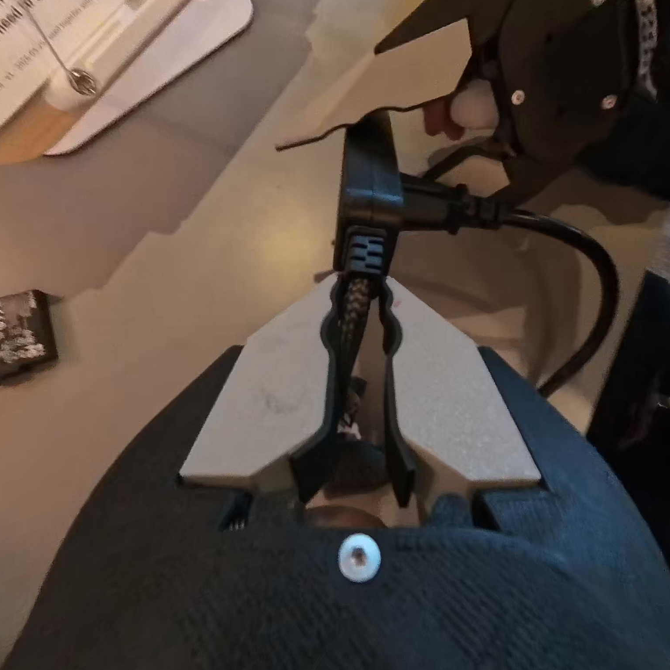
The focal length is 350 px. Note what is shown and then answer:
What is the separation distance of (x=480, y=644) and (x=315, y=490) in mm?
42

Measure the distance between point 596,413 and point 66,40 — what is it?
21.64 inches

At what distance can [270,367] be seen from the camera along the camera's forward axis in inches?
3.57

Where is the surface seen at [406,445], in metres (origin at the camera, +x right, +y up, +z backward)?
(0.015, -0.022, -0.071)

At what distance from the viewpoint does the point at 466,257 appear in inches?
10.56

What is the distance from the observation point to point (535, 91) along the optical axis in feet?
0.471

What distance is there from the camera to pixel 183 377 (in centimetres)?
26.0

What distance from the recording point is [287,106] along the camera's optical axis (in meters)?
0.291

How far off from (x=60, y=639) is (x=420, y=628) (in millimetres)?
46

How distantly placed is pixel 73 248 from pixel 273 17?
0.262 meters

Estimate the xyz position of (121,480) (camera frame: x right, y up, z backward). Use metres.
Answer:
(-0.037, -0.025, -0.069)

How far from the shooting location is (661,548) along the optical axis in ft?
1.024

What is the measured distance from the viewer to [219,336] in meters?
0.264

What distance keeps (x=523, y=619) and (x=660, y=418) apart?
44.4 centimetres

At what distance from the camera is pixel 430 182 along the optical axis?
155 mm

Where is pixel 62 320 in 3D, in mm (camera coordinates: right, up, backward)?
(-191, 13, -268)

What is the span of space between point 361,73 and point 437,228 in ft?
0.250

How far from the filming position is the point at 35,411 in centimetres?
25.9
